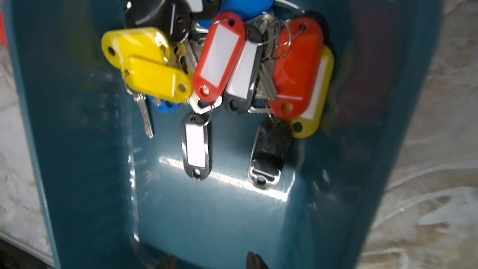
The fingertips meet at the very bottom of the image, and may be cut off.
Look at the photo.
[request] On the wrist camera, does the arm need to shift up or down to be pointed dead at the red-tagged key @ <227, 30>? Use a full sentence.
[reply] Aiming the end effector at the red-tagged key @ <227, 30> requires, in the camera image, a move up.
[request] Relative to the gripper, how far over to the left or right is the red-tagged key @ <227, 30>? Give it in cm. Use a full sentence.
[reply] Seen from the wrist camera, the red-tagged key @ <227, 30> is offset from the fingertips by 0.7 cm to the right.
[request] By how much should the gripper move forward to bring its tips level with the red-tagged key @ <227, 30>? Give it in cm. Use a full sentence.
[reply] The forward distance from the fingertips along the gripper's axis to the red-tagged key @ <227, 30> is 6.3 cm.
